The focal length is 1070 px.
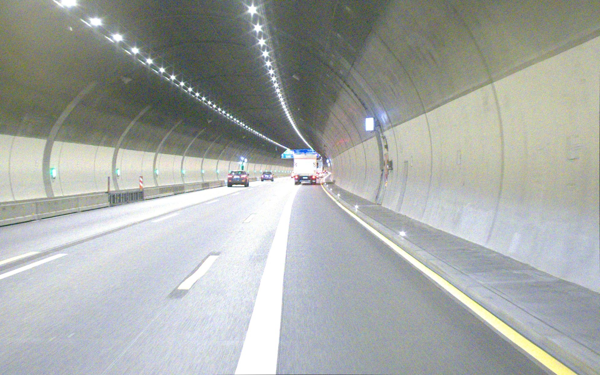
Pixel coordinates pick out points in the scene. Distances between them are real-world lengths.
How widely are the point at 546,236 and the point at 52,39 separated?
29.9 m

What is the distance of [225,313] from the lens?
11531 mm

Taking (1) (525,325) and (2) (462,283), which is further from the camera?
(2) (462,283)

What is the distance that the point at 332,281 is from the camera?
14978 millimetres

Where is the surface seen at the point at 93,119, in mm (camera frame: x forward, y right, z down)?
(61028, -11635, -3649)

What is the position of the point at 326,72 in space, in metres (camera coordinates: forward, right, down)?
(53.33, 1.39, -5.50)

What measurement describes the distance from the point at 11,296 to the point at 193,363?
15.8 feet

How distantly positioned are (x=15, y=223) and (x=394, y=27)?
11.2m

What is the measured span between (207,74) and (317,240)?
50.1m

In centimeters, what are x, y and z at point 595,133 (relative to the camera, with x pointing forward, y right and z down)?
(1368, 380, -64)

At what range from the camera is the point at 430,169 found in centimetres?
3159

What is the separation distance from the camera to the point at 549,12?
14.3m

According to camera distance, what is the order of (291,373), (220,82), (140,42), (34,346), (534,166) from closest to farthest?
(291,373) → (34,346) → (534,166) → (140,42) → (220,82)

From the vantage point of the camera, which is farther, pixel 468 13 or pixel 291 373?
pixel 468 13

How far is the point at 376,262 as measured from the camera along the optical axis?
18.0 meters

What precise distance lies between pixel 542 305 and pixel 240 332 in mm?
3676

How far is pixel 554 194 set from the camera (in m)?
15.8

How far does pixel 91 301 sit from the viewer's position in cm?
1234

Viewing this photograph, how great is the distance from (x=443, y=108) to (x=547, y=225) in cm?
1166

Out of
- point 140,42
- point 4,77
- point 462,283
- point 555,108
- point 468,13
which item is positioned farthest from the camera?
point 140,42

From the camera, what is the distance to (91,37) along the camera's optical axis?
45.2m

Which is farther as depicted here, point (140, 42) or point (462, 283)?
point (140, 42)

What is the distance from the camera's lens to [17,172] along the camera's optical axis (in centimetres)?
4872
